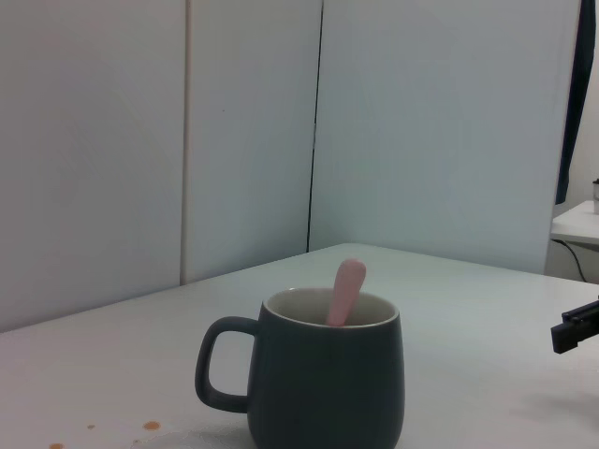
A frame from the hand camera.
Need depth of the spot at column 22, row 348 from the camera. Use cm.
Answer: approximately 48.0 centimetres
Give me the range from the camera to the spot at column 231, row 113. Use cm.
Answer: approximately 71.7 centimetres
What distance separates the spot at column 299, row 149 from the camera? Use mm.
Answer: approximately 893 millimetres
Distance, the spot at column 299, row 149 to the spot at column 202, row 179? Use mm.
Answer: approximately 250 millimetres
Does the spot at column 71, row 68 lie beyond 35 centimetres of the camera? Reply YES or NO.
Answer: YES
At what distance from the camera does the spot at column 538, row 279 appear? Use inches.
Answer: approximately 31.5 inches
